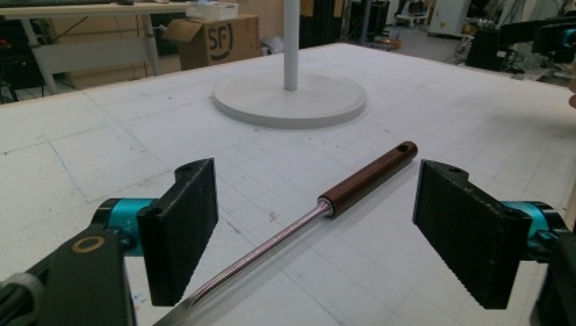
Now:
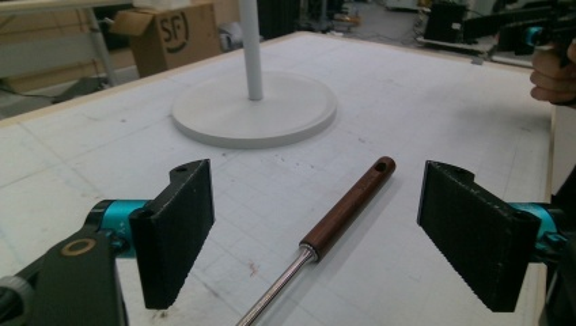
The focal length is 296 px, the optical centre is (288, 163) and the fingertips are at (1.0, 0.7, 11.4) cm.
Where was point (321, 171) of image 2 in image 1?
[345, 151]
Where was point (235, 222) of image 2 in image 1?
[261, 181]
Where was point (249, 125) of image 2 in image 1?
[282, 108]
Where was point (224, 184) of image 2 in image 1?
[254, 151]
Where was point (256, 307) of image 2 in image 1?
[271, 240]
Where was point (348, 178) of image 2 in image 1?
[369, 158]
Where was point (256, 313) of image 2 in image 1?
[271, 244]
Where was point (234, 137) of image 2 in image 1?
[267, 116]
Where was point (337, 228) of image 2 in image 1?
[355, 190]
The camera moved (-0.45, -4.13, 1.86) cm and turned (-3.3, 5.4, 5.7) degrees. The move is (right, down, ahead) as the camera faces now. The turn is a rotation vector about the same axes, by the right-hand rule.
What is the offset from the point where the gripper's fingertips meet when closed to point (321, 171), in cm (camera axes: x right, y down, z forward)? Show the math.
Match in image 1: (345, 151)
Lens distortion: small
Without the rotation = (345, 151) rotated by (3.3, -5.4, -5.7) degrees = (314, 130)
Parallax in y = 130 - 171 = -41 px
Pixels from centre = 130 - 163 = -33 px
Depth = (focal length * move down - pixels from centre * move ahead) / parallax = (296 * (-4.13) - (-33) * 1.86) / (-41) = (-1222.48 - (-61.38)) / (-41) = -1161.1 / (-41) = 28.3 cm
Right of the camera = (x - centre x) * depth / focal length = (321 - 288) * 28.3 / 296 = 3.2 cm
Down from the camera = (y - centre y) * depth / focal length = (171 - 163) * 28.3 / 296 = 0.8 cm
From the fingertips = (right, down, depth) - fingertips = (3.2, 0.8, 28.3) - (1.0, 0.7, 11.4) = (2.2, 0.1, 16.9) cm
Between the fingers? no
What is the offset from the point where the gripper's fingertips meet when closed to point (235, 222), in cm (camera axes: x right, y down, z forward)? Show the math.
Match in image 1: (261, 181)
Lens distortion: small
Without the rotation = (261, 181) rotated by (3.3, -5.4, -5.7) degrees = (234, 168)
Parallax in y = 168 - 222 = -54 px
Pixels from centre = 168 - 163 = 5 px
Depth = (focal length * move down - pixels from centre * move ahead) / parallax = (296 * (-4.13) - 5 * 1.86) / (-54) = (-1222.48 - 9.3) / (-54) = -1231.78 / (-54) = 22.8 cm
Right of the camera = (x - centre x) * depth / focal length = (235 - 288) * 22.8 / 296 = -4.1 cm
Down from the camera = (y - centre y) * depth / focal length = (222 - 163) * 22.8 / 296 = 4.5 cm
From the fingertips = (right, down, depth) - fingertips = (-4.1, 4.5, 22.8) - (1.0, 0.7, 11.4) = (-5.1, 3.8, 11.4) cm
Between the fingers? no
